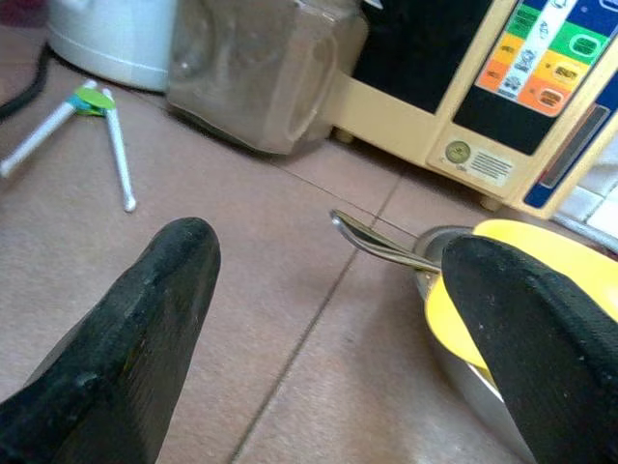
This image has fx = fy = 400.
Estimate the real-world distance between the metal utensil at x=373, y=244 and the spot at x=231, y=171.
13.9 centimeters
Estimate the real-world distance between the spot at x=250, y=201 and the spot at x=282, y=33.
10.4 centimeters
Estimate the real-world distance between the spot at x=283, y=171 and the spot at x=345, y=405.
18.2 centimeters
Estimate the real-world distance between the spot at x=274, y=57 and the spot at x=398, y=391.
20.1 centimeters
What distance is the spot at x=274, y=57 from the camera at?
24.2 centimeters
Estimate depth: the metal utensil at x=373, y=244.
15.2 centimeters
